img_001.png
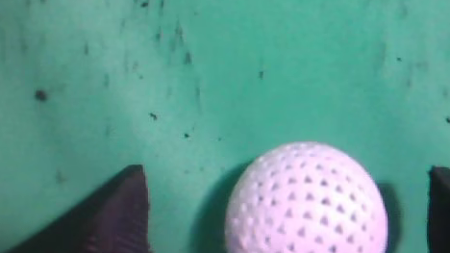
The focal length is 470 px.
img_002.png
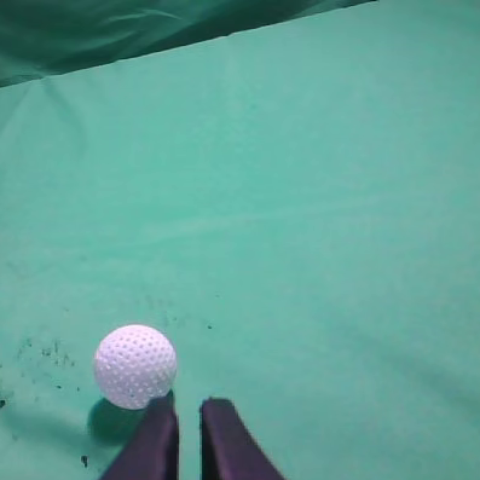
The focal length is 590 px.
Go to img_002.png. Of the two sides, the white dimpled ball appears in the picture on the left.
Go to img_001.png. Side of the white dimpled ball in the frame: right.
